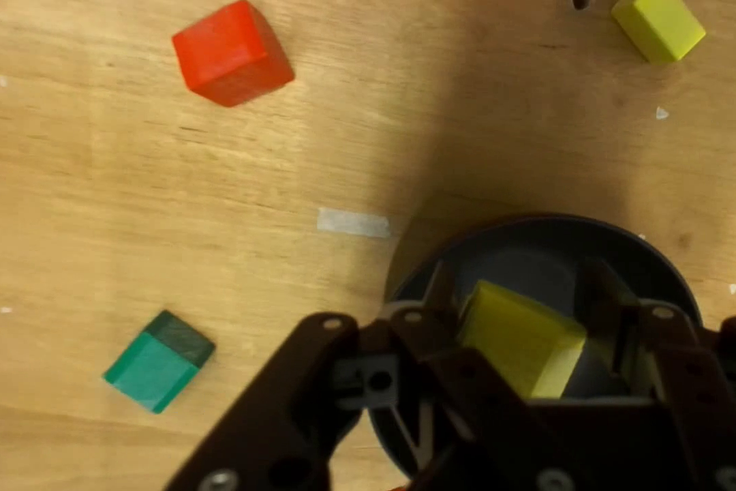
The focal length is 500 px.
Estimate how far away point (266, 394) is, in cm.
9.4
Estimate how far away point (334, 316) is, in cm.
12.0
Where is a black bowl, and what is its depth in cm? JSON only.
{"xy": [637, 256], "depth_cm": 24.4}
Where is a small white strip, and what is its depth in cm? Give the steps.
Position in the image: (354, 224)
Endpoints: (317, 218), (390, 228)
Apparent size = √((390 - 317)² + (228 - 218)²) = 74 px
Real size ≈ 4.2 cm
Depth = focal length × real size / apparent size = 500 × 4.2 / 74 = 28.4 cm
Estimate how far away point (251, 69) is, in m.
0.23
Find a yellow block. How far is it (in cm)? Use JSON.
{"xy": [522, 341], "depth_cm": 15.3}
